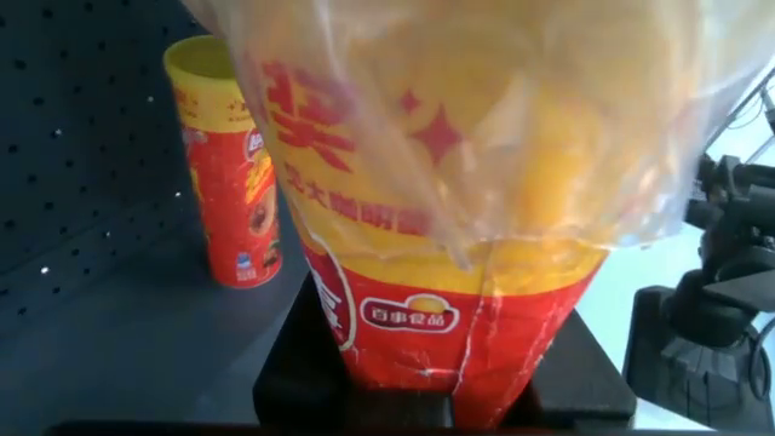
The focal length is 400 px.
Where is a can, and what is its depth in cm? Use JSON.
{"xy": [230, 162], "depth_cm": 28.2}
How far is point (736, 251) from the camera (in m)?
0.431
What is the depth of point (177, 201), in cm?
39.0
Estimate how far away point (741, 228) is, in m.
0.423
